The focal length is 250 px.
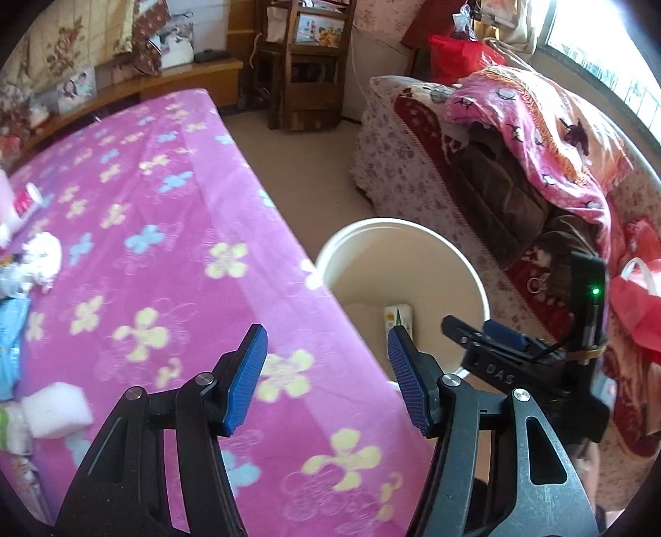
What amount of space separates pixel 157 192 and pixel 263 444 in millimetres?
278

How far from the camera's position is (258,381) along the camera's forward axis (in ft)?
0.502

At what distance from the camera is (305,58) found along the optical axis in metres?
0.973

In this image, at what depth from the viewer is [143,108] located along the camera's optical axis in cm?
39.9

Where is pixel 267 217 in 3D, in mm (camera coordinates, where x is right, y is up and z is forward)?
(-58, 52, 240)

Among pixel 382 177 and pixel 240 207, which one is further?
pixel 382 177

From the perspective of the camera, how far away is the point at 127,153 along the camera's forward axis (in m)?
0.283

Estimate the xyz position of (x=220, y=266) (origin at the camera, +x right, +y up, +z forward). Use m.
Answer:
(-0.089, 0.003, 0.198)

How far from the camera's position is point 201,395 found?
0.064m

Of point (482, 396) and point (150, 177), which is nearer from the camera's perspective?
point (482, 396)

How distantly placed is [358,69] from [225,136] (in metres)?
1.303

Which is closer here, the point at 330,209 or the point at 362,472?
the point at 362,472

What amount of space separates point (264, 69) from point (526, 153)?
1.487 m

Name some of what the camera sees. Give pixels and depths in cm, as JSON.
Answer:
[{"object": "bucket", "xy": [435, 238], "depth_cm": 38.8}, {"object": "bedspread", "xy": [165, 231], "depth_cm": 20.9}]

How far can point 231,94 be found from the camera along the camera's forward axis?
107.1 centimetres

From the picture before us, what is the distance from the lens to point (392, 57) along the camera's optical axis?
1.063 meters

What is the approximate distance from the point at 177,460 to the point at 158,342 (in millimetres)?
87

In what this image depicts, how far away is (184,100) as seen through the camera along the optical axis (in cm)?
42.8
